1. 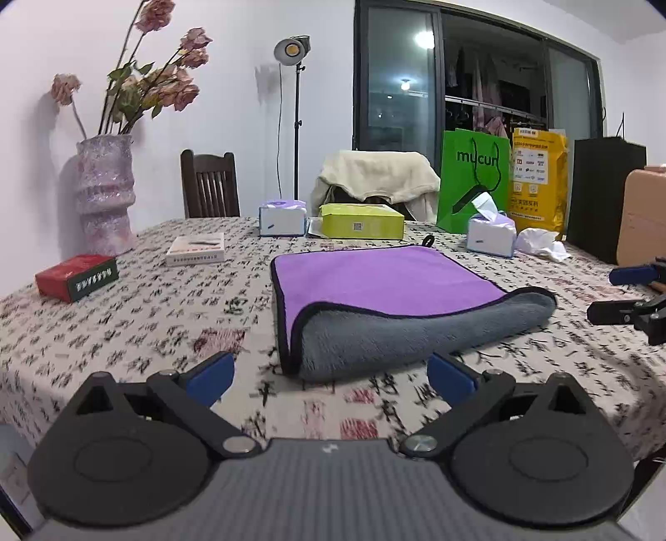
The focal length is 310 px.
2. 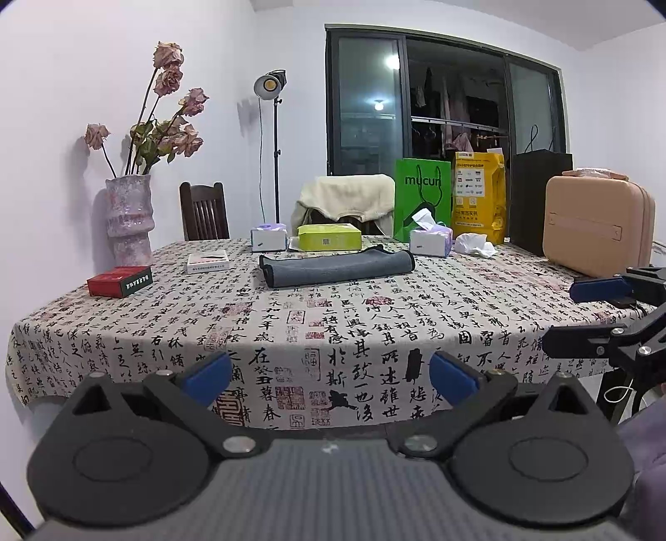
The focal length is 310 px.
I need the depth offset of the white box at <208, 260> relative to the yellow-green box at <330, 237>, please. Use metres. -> approximately -0.187m
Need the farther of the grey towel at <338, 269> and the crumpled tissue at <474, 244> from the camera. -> the crumpled tissue
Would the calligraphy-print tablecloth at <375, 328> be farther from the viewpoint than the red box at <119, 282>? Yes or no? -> no
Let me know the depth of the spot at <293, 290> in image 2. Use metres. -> approximately 0.532m
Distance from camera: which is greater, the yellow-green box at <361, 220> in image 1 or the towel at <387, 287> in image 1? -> the yellow-green box
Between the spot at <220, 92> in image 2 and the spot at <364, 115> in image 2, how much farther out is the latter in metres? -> approximately 0.846m
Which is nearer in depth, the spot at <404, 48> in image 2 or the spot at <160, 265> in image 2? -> the spot at <160, 265> in image 2
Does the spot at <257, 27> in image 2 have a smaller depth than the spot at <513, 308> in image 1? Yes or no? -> no
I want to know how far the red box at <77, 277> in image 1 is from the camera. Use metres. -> approximately 0.318m
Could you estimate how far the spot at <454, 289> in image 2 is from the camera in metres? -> approximately 0.519m
